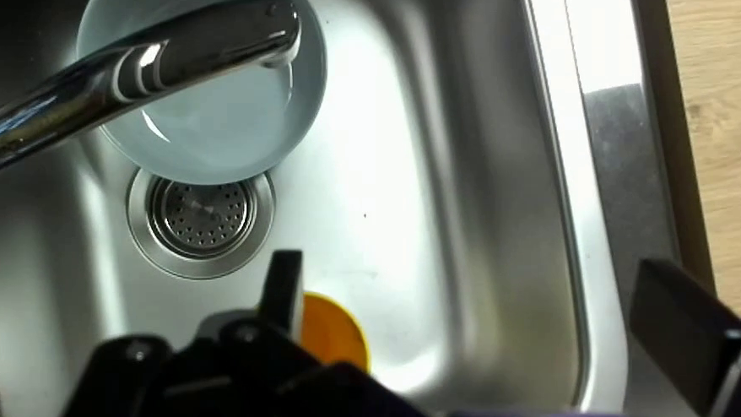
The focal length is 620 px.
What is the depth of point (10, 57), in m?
0.437
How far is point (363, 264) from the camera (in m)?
0.524
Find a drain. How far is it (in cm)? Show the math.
Location: (197, 224)
Endpoints: (129, 224), (269, 227)
Span in pixels = √((269 - 129)² + (227 - 224)²) = 140 px
Real span ≈ 11.4 cm
Distance from the camera = focal length · real span / span in pixels = 620 · 11.4 / 140 = 50.5 cm
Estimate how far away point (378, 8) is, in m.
0.531
